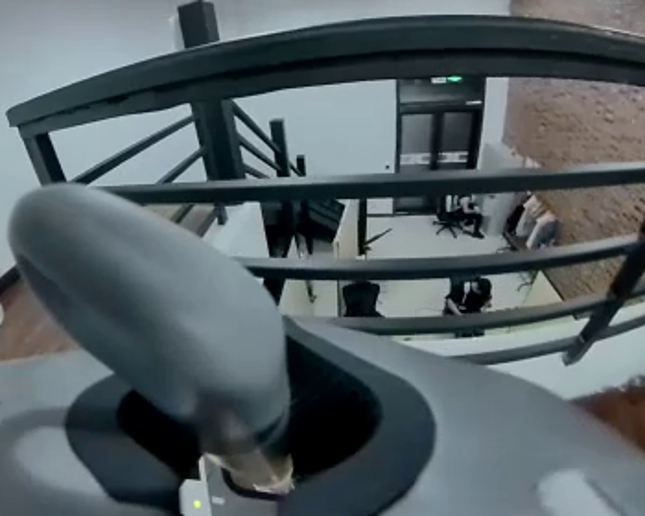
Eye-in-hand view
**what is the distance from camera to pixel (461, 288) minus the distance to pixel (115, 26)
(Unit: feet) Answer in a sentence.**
Pixel (461, 288) is farther by 8.1 ft.

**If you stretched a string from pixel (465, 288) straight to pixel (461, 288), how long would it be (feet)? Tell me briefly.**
Around 0.2 ft, point to point.

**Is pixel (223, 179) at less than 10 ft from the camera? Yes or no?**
yes

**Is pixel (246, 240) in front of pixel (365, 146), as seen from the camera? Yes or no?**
yes

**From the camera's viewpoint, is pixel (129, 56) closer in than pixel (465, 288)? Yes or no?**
yes

